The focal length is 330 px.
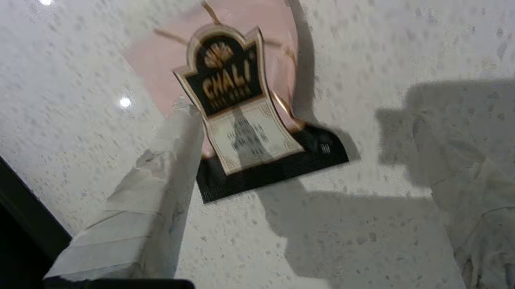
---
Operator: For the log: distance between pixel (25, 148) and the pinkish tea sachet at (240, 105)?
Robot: 16.2 centimetres.
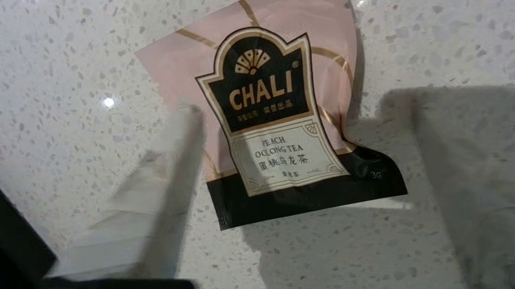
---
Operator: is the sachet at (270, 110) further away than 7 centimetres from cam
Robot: Yes.
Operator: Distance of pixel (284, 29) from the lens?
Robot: 11.4 centimetres.
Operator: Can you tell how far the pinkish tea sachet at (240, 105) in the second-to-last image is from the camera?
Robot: 14.5 centimetres.
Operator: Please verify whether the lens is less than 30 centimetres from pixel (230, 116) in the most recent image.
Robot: Yes.
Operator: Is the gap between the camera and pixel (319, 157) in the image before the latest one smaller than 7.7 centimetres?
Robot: No.
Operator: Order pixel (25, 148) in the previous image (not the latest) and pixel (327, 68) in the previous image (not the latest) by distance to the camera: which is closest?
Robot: Pixel (327, 68) in the previous image (not the latest).
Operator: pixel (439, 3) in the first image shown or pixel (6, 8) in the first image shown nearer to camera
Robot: Pixel (439, 3) in the first image shown.
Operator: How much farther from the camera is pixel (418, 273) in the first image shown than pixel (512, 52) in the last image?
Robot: 5.2 centimetres.
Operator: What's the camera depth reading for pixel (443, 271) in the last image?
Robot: 12.9 centimetres.
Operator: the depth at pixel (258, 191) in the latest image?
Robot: 14.3 centimetres.
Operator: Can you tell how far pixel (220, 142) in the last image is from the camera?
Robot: 14.3 centimetres.
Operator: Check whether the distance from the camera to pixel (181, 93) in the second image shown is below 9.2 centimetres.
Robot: No.
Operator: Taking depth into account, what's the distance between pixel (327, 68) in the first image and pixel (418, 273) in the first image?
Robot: 10.7 centimetres.
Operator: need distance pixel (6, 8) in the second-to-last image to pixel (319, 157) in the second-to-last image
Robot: 18.6 centimetres.
